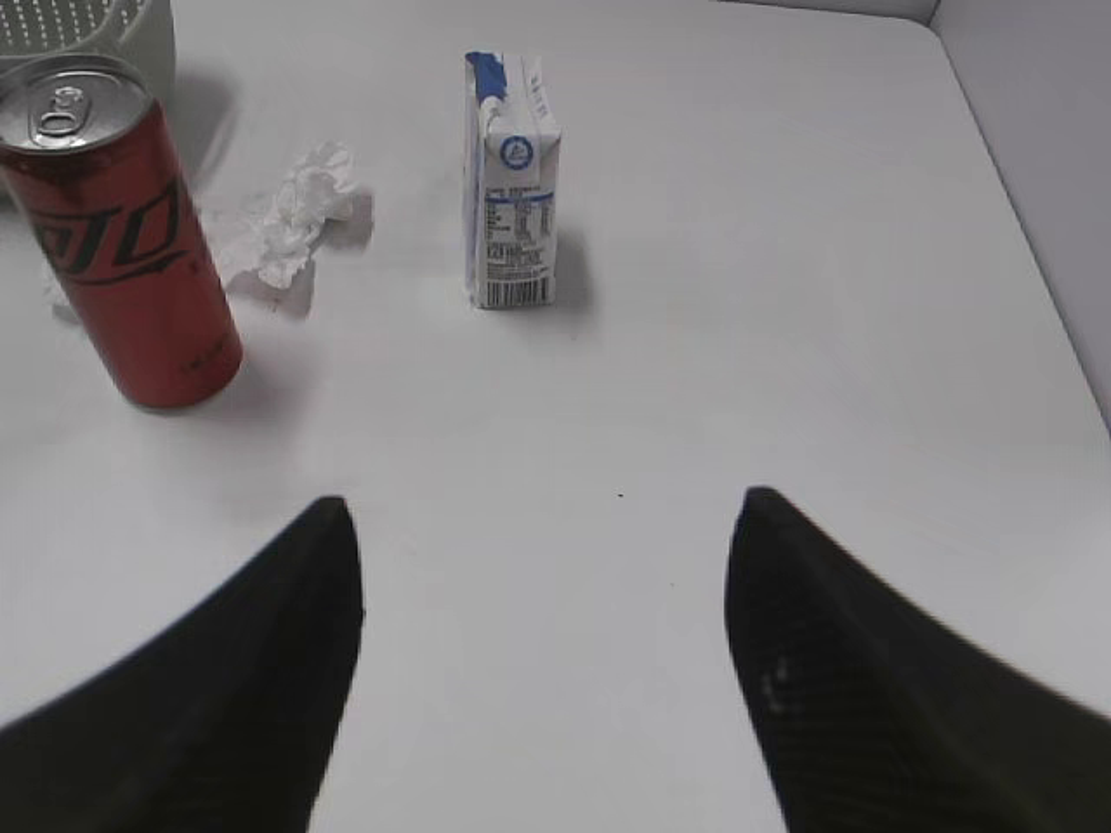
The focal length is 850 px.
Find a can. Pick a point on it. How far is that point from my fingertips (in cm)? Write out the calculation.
Where the fingertips would meet: at (551, 563), depth ≈ 12.1 cm
Can: at (91, 163), depth ≈ 27.5 cm
Ahead = object depth - fingertip depth = 27.5 - 12.1 = 15.4 cm
Right of the fingertips ≈ -14.8 cm
Down from the fingertips ≈ -9.6 cm
Straight-line distance = sqrt(ahead^2 + right^2 + down^2) = sqrt(15.4^2 + (-14.8)^2 + (-9.6)^2) = 23.4 cm
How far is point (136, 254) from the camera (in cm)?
30.6
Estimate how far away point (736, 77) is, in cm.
57.4
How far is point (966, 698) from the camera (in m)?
0.07
